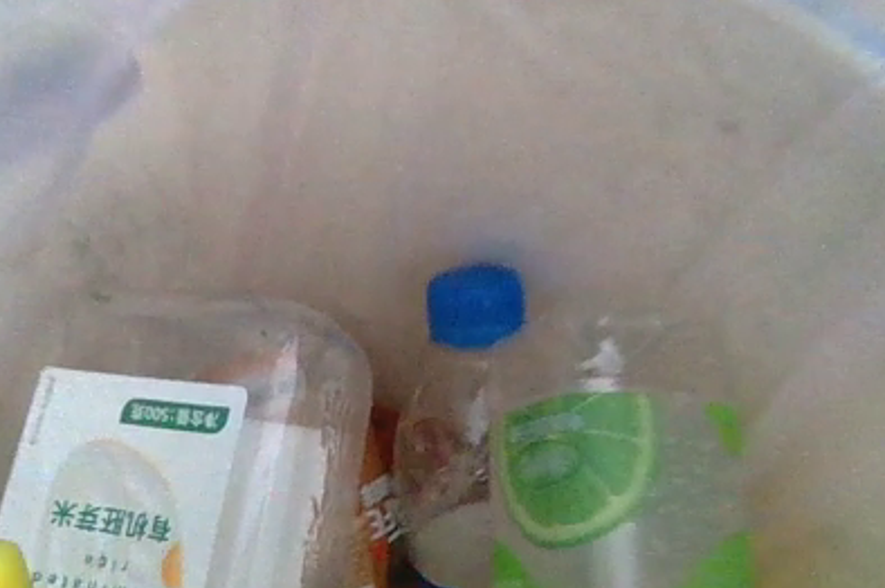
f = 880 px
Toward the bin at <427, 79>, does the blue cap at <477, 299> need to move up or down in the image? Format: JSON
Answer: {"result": "up"}
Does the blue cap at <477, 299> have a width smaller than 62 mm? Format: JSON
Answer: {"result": true}
